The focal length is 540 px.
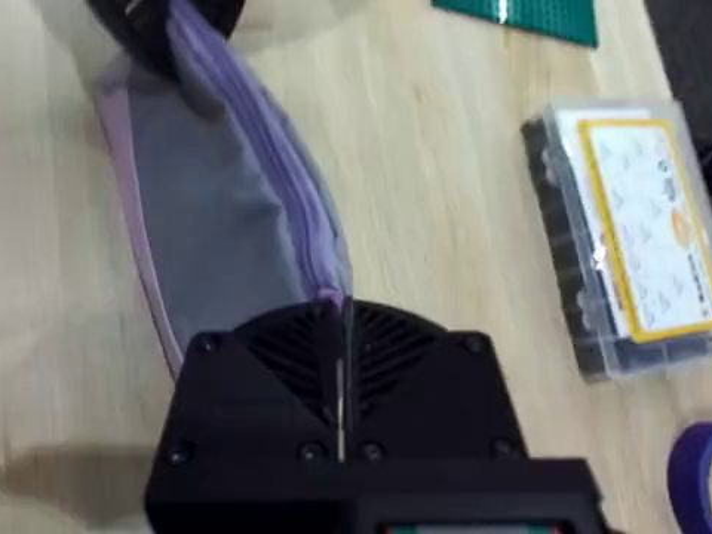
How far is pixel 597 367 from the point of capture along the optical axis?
369 mm

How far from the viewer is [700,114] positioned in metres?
1.84

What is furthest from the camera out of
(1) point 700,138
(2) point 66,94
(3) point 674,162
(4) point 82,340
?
(1) point 700,138

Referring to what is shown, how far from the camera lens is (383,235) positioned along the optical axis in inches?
13.94

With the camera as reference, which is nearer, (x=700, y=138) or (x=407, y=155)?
(x=407, y=155)

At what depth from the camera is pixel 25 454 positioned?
0.839 ft

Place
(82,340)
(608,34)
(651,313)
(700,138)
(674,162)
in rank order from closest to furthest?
(82,340)
(651,313)
(674,162)
(608,34)
(700,138)

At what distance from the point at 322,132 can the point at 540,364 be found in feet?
0.70

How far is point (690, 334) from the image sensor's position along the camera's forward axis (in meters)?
0.38

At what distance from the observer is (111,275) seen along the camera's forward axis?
28.8 centimetres

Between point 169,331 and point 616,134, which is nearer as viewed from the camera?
point 169,331

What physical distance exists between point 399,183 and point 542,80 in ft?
0.55

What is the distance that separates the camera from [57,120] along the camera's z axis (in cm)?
29.5

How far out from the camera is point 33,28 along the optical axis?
30.2 centimetres

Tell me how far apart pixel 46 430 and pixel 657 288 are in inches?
15.10

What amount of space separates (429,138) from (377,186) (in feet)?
0.19

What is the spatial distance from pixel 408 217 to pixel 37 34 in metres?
0.25

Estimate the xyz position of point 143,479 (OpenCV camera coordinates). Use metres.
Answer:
(-0.107, 0.107, 0.271)

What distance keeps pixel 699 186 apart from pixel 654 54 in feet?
0.51

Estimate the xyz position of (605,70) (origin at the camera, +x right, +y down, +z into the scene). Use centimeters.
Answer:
(21.4, -16.9, 47.1)

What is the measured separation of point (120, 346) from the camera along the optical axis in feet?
0.92

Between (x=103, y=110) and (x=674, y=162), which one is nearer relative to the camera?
(x=103, y=110)

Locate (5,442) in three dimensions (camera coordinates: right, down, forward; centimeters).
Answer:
(-16.8, 8.4, 25.4)
